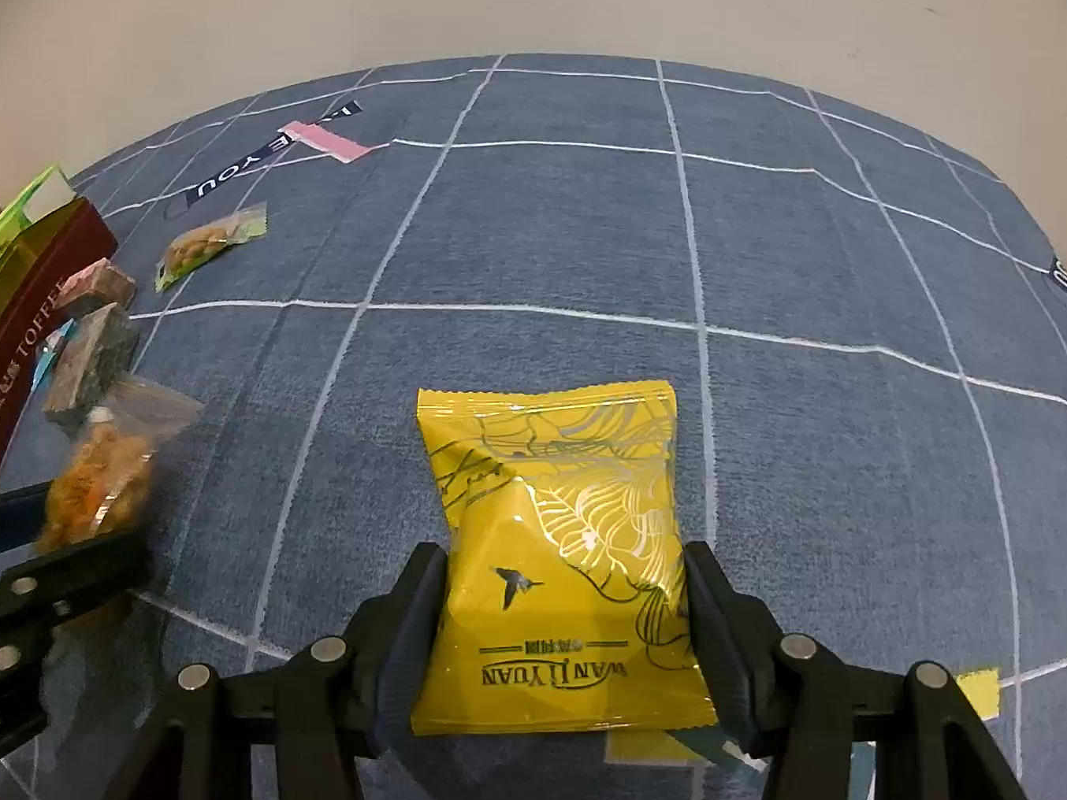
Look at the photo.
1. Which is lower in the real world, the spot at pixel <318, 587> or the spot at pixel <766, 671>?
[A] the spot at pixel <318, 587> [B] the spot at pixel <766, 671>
[A]
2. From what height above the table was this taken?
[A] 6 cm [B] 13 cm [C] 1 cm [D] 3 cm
[B]
